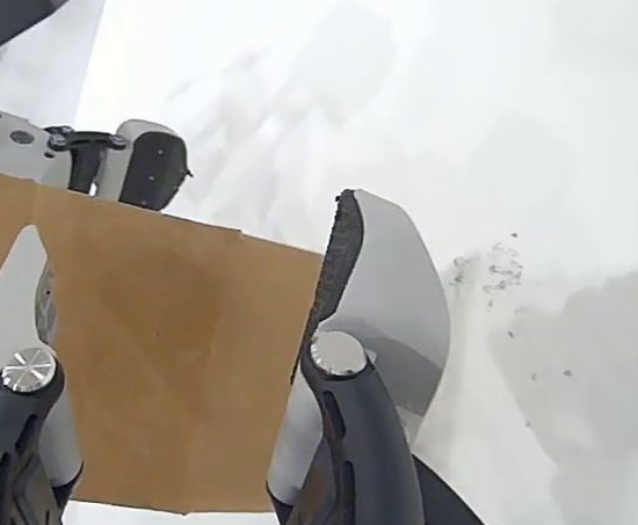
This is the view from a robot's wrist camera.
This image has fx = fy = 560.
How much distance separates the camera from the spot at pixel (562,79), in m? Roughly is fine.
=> Roughly 0.19 m.
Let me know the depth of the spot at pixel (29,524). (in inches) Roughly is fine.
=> Roughly 3 in.
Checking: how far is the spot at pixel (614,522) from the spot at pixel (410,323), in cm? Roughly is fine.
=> Roughly 10 cm.
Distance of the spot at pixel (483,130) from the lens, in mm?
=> Roughly 207 mm.
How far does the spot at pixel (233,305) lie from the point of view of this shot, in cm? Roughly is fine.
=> Roughly 18 cm.
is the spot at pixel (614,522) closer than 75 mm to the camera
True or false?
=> False.
